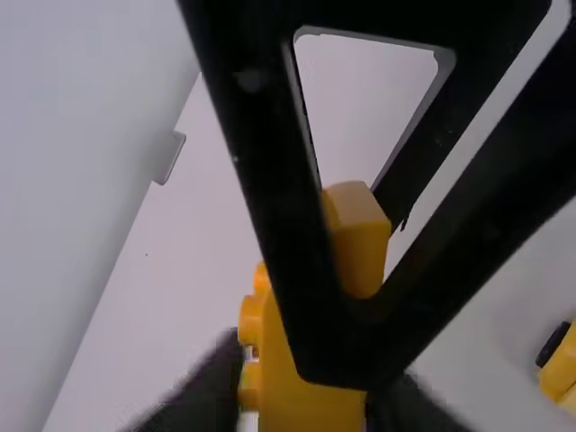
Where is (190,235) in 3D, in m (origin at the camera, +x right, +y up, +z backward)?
(-0.109, -0.016, -0.363)

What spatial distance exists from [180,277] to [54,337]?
21.9cm

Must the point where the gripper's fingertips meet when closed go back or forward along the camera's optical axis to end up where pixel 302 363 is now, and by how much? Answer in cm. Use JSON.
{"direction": "back", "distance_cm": 4.0}

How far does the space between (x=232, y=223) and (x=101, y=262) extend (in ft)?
0.736

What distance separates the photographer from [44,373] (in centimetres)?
43.9

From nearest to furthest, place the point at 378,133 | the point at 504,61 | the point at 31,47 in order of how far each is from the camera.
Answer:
1. the point at 504,61
2. the point at 378,133
3. the point at 31,47

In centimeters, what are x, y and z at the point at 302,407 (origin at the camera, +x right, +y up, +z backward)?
(0.1, -3.8, -7.1)

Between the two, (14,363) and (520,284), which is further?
(14,363)

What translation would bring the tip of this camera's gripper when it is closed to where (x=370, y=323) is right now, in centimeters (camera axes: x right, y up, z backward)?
(1.0, 1.9, 4.4)

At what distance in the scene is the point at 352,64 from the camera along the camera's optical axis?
0.978 ft

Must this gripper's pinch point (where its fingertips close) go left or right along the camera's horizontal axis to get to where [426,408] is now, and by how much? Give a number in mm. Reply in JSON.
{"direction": "right", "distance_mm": 21}

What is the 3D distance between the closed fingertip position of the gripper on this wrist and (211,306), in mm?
246

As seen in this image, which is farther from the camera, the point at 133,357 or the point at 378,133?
the point at 133,357

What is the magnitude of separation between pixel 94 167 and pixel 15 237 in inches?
4.21

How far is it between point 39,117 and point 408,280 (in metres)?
0.419

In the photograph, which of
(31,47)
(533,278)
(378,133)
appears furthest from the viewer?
(31,47)

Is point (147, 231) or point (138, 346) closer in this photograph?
point (138, 346)

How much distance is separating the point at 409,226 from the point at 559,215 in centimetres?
8.4

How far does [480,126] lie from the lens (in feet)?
0.751

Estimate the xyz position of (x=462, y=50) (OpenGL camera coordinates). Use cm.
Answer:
(3.4, 3.5, -7.2)

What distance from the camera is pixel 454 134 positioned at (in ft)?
0.258

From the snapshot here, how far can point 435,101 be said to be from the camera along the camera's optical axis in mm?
77

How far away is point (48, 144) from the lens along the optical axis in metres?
0.360

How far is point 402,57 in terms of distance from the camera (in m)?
0.273

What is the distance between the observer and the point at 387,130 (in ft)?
0.871

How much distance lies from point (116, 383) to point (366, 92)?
386mm

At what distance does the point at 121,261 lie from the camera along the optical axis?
0.422 meters
